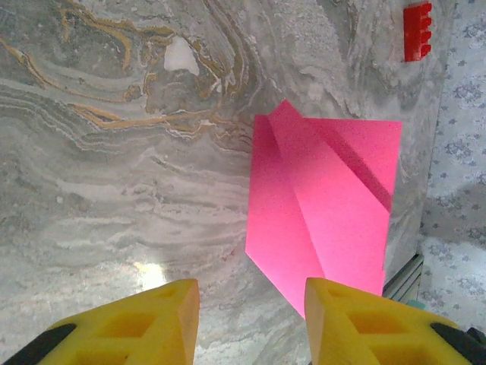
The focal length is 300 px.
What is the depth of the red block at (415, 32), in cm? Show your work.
Real size ≈ 3.3 cm
Opposite edges: (404, 32), (430, 32)
Size in pixels = 430 - 404 = 26 px
Distance from the camera = focal length · real size / size in pixels = 300 · 3.3 / 26 = 38.1 cm
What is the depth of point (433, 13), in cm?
44.1
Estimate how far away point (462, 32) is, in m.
0.586
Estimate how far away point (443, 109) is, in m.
0.608
